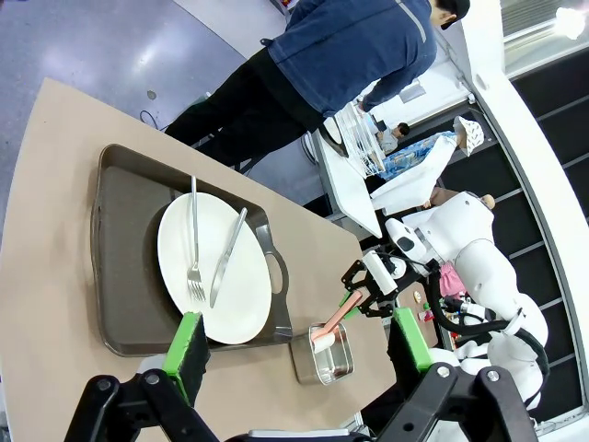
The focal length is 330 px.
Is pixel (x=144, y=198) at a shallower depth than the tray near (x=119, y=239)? no
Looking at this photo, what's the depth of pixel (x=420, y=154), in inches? Approximately 83.8 in.
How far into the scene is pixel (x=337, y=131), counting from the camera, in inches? Roughly 68.2 in from the viewpoint.
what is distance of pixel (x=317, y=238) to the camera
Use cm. Pixel (x=317, y=238) sits about 96.7 cm away.
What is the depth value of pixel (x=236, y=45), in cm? 306.0 cm, roughly.
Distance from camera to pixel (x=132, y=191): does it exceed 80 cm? no
